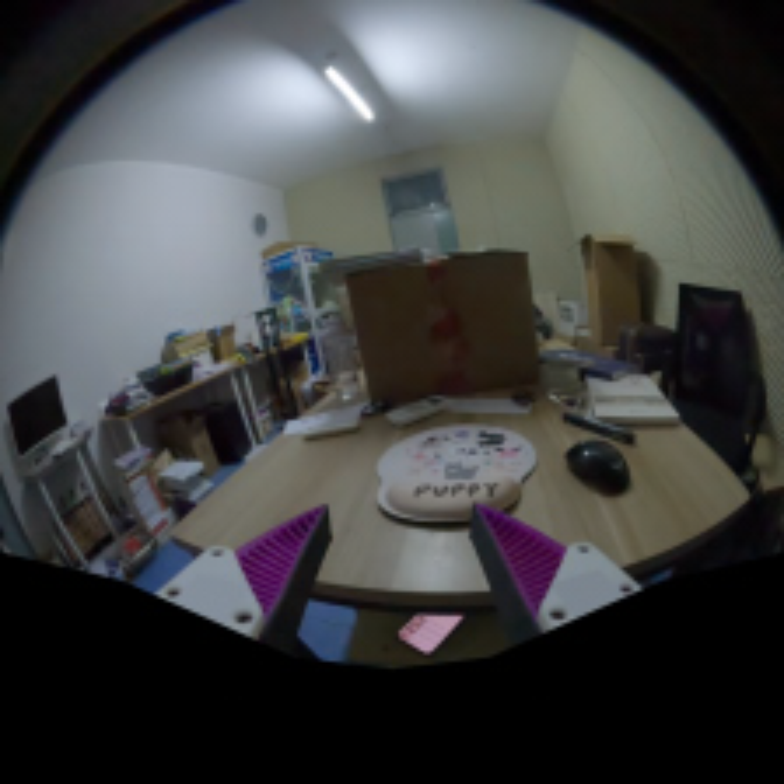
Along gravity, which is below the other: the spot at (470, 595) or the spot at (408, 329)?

The spot at (470, 595)

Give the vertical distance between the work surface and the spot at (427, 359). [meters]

About 0.090 meters

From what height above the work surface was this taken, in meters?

About 0.230 meters

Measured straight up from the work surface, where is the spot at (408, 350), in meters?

About 0.117 meters

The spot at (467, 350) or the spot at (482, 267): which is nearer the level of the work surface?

The spot at (467, 350)

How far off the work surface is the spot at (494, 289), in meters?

About 0.228 meters

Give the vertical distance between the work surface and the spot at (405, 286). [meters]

About 0.261 meters

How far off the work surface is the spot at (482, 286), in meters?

About 0.238 meters

